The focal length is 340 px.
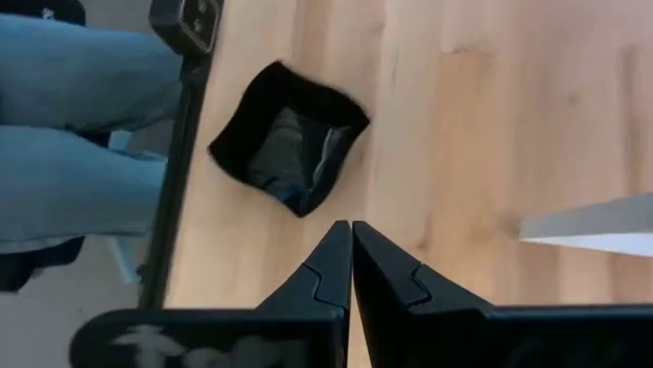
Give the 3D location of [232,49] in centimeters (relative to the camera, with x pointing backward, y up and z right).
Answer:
(-28.4, 11.3, -7.9)

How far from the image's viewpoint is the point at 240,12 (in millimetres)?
291

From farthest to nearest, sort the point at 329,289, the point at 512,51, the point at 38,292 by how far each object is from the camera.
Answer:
1. the point at 38,292
2. the point at 512,51
3. the point at 329,289

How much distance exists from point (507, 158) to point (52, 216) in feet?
1.67

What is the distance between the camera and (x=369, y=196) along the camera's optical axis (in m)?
0.25

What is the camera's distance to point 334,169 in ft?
0.75

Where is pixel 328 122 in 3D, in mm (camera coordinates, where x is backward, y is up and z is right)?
(-250, 45, 2)

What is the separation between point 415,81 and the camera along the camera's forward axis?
26.3 cm

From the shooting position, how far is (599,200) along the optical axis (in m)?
0.23

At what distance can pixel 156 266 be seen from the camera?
0.832 feet

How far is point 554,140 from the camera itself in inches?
9.58

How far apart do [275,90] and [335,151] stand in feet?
0.21

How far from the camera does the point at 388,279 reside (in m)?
0.07

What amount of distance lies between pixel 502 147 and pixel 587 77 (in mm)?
84

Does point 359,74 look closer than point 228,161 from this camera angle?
No

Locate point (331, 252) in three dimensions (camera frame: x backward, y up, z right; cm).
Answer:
(-8.1, -1.6, 0.1)

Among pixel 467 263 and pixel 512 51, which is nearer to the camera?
pixel 467 263

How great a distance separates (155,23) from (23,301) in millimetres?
1329

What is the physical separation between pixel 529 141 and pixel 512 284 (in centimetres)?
10.2

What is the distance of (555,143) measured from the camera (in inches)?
9.56

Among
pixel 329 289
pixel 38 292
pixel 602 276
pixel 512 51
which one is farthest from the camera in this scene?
pixel 38 292

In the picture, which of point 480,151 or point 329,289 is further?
point 480,151

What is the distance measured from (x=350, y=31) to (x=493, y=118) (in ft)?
0.43
